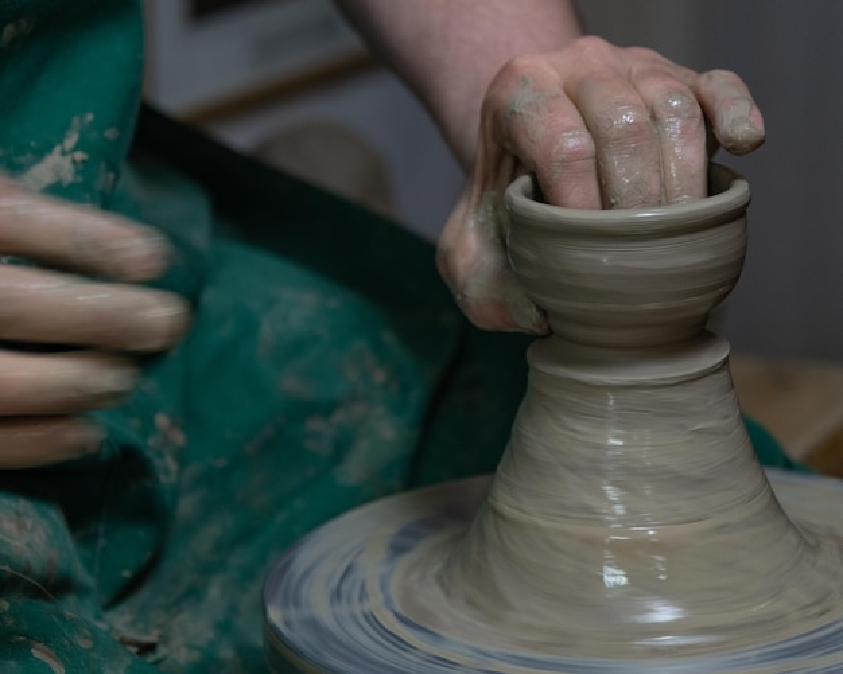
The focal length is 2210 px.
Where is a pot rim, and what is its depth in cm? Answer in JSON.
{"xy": [633, 218], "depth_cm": 93.3}
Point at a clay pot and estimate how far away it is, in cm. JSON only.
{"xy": [630, 263], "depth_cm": 94.2}
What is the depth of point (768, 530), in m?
0.983
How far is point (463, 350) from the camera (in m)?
1.280
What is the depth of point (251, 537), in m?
1.189
